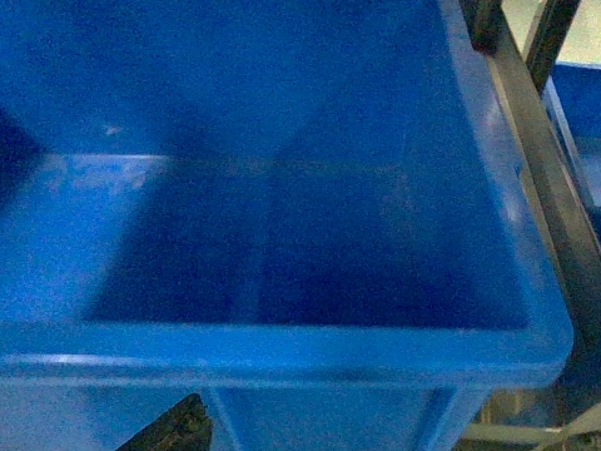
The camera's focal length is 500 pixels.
sideways offset of the large blue container at (277,355) from fingertips (mm)	42 to the left
the large blue container at (277,355) distance along gripper axis (mm)	60
